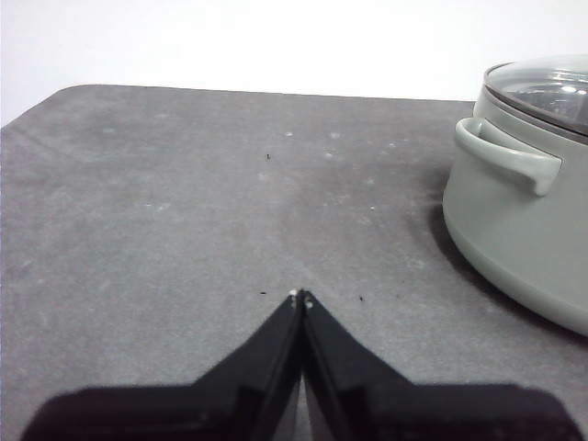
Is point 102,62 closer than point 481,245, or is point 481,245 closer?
point 481,245

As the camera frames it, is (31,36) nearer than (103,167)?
No

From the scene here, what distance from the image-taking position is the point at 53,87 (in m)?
0.725

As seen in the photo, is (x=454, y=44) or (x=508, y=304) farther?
(x=454, y=44)

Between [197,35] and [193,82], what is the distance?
3.08 inches

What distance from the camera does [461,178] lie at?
13.17 inches

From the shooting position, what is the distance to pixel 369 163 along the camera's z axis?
529 mm

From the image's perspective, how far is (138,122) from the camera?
1.943ft

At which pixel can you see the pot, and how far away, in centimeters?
(524, 211), 27.3 centimeters

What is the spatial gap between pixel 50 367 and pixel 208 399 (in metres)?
0.244

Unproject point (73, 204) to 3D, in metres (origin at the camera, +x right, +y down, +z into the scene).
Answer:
(-0.216, -0.016, 0.399)

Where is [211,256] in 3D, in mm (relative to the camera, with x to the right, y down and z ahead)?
(-74, 30, 346)

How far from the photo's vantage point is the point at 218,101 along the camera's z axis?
0.699 m

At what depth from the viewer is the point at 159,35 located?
0.700 metres

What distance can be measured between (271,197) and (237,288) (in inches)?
5.63

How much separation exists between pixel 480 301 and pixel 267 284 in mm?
164

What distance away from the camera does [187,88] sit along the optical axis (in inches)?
29.55

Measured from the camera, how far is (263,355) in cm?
8.9
